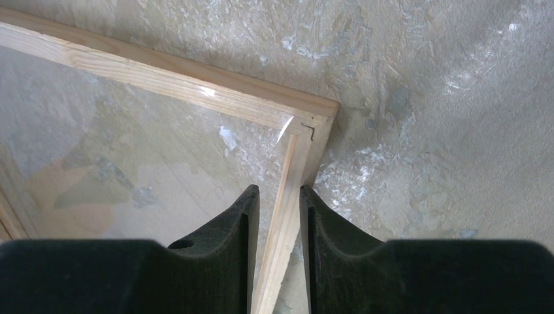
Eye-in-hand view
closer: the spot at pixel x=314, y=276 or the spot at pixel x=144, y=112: the spot at pixel x=314, y=276
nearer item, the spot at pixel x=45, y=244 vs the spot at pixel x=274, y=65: the spot at pixel x=45, y=244
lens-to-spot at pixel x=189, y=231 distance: 0.24 m
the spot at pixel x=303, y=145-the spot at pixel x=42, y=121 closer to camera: the spot at pixel x=303, y=145
